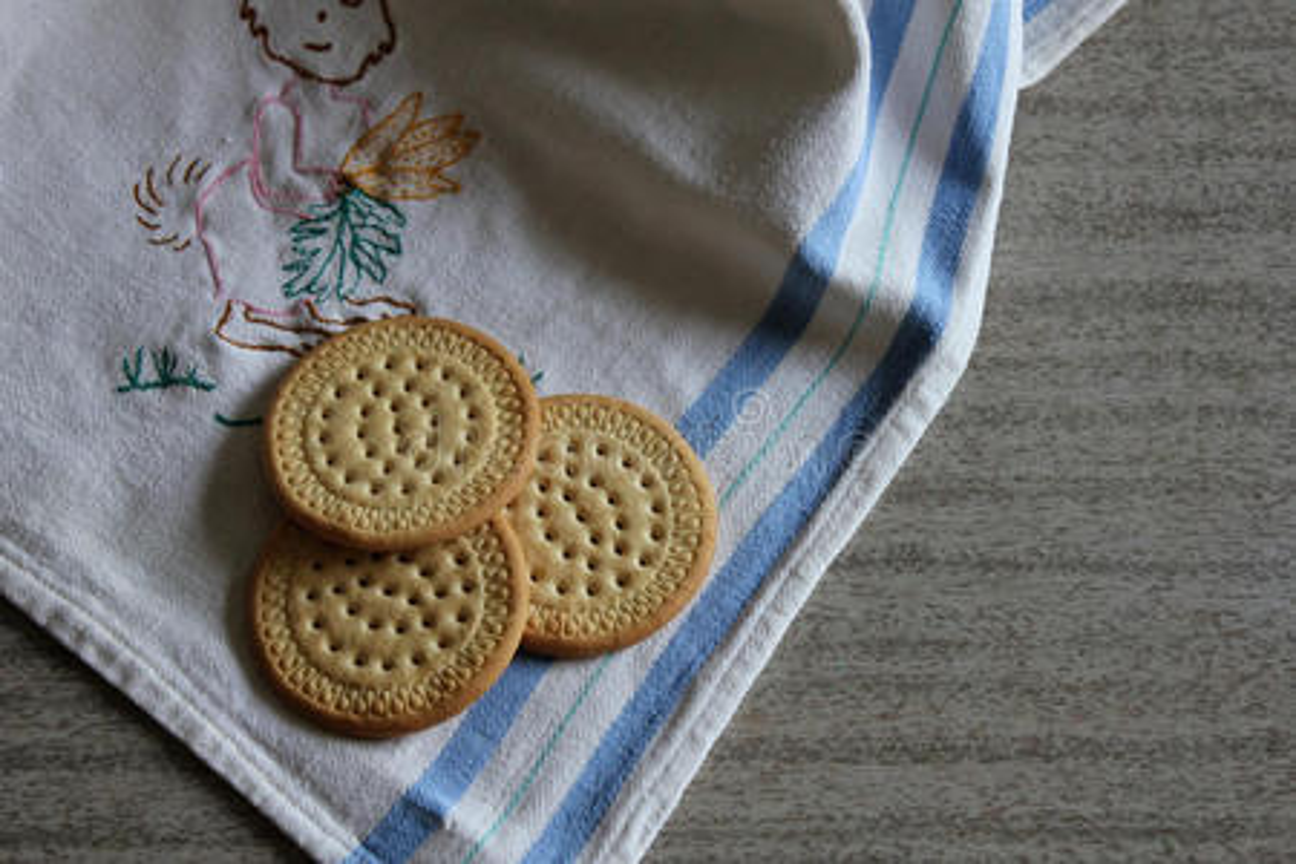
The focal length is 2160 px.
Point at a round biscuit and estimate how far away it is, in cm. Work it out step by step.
Location: (387, 626)
Edge pixels: (254, 640), (525, 612)
Span in pixels = √((525 − 254)² + (640 − 612)²) = 272 px
Actual span ≈ 6.5 cm
Distance from the camera = focal length × actual span ÷ span in pixels = 2160 × 6.5 ÷ 272 = 51.6 cm
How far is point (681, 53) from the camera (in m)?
0.57
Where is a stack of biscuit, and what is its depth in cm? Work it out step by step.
Location: (459, 525)
Edge pixels: (257, 565), (707, 485)
Span in pixels = √((707 − 257)² + (565 − 485)²) = 457 px
Actual span ≈ 11.1 cm
Distance from the camera = focal length × actual span ÷ span in pixels = 2160 × 11.1 ÷ 457 = 52.5 cm
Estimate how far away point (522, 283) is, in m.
0.57
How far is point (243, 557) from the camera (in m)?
0.53
